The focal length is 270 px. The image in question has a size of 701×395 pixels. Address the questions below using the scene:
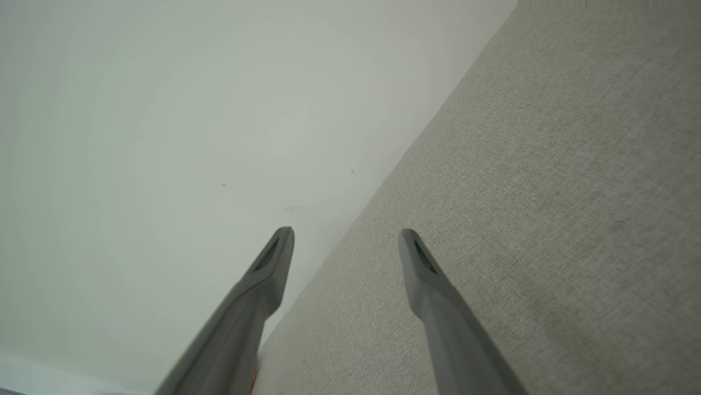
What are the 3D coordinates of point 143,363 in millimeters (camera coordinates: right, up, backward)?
(-662, -540, -856)

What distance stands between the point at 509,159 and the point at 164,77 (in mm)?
575

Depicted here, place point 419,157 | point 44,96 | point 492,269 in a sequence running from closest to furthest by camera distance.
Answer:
point 492,269 < point 419,157 < point 44,96

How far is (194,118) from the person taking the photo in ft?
1.74

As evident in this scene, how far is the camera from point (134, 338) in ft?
2.65

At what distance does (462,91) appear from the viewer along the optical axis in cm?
33.2

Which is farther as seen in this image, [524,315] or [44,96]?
[44,96]

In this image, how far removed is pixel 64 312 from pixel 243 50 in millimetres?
898

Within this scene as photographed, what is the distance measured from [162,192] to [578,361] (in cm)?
71.2

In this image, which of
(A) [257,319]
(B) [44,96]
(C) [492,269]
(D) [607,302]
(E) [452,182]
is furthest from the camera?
(B) [44,96]

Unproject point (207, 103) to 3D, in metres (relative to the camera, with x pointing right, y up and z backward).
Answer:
(-0.270, 0.181, -0.519)

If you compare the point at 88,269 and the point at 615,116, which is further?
the point at 88,269

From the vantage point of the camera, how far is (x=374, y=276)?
0.914 ft

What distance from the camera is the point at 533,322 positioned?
13.6 cm

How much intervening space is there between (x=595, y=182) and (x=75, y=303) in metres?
1.12

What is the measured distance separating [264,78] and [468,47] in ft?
1.26

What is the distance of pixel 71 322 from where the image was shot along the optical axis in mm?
756

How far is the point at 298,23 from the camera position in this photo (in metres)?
0.47

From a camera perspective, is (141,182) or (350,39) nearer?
(350,39)

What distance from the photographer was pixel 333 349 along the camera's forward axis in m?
0.28

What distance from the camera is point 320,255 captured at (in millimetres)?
702

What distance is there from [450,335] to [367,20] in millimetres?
528

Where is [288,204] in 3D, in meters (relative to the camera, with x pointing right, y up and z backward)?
(-0.138, -0.017, -0.632)
